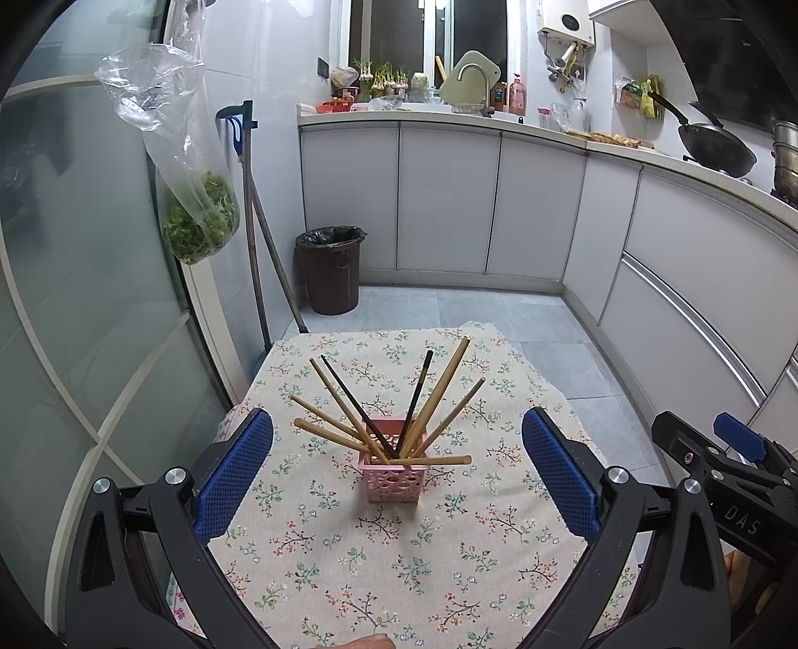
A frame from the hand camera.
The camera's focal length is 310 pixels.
From the lens, the floral cloth is about 11.2 inches away.
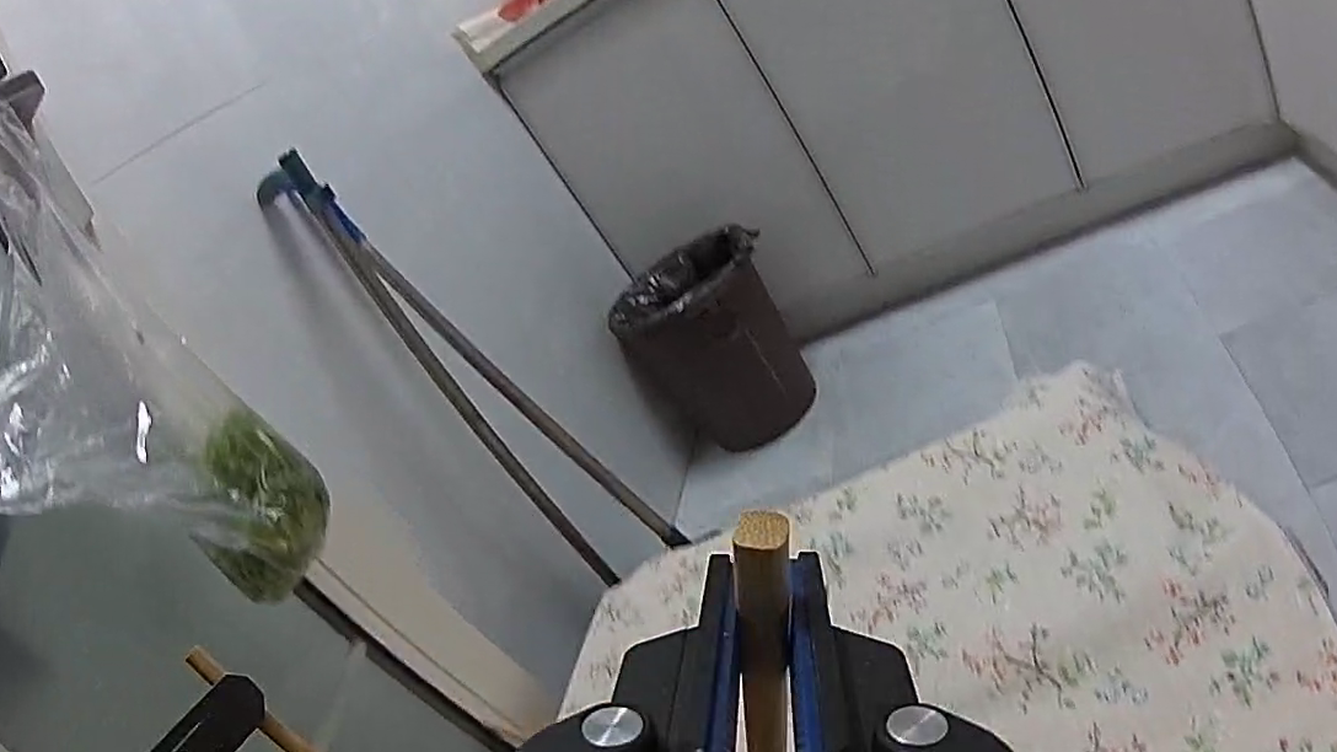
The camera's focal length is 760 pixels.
From the lens, the black bin is about 44.9 inches away.
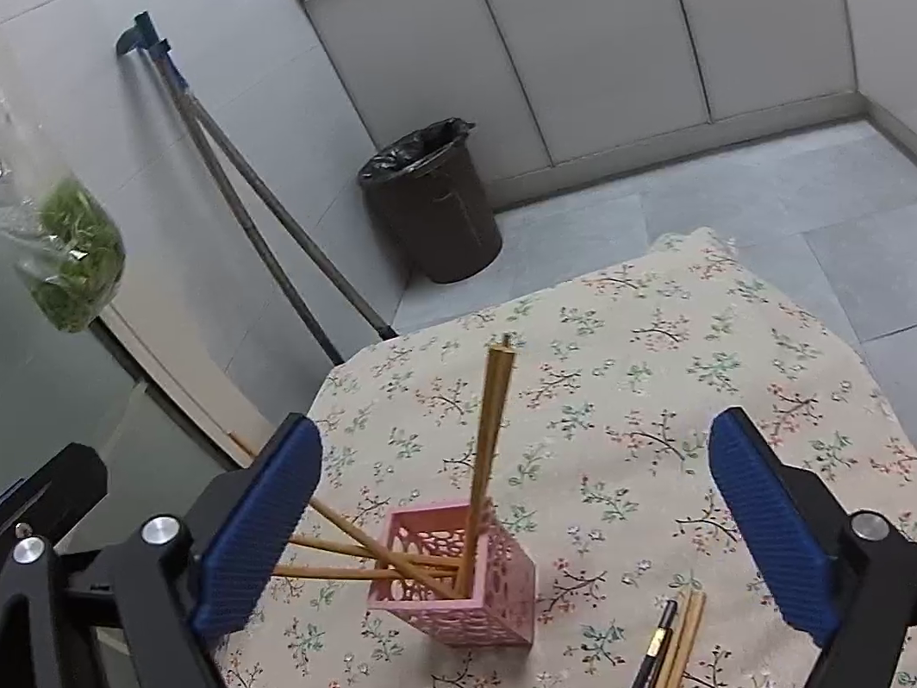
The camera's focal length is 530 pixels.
From the lens, the chopstick at pixel (x=499, y=354) is about 10.8 inches away.
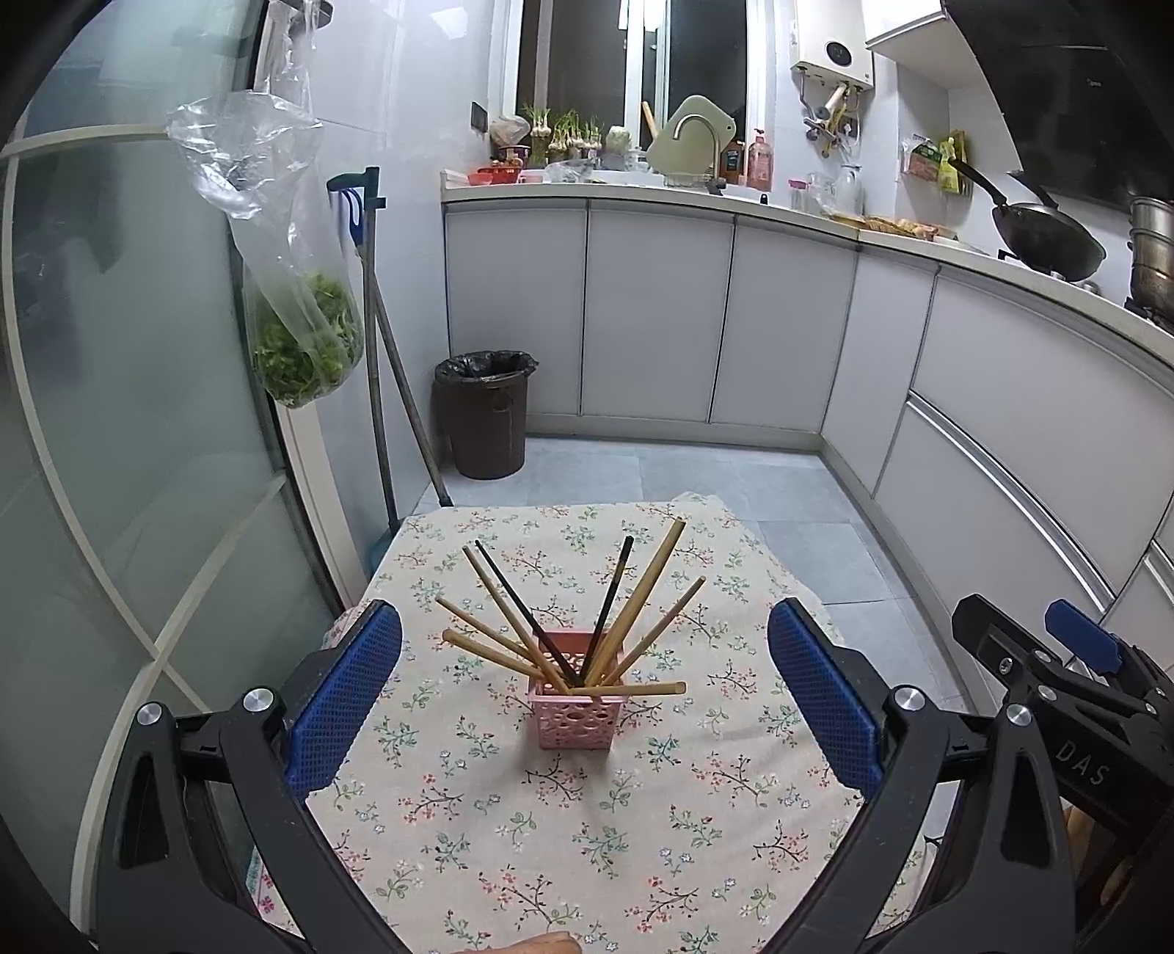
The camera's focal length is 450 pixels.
From the lens, the black bin is about 42.7 inches away.
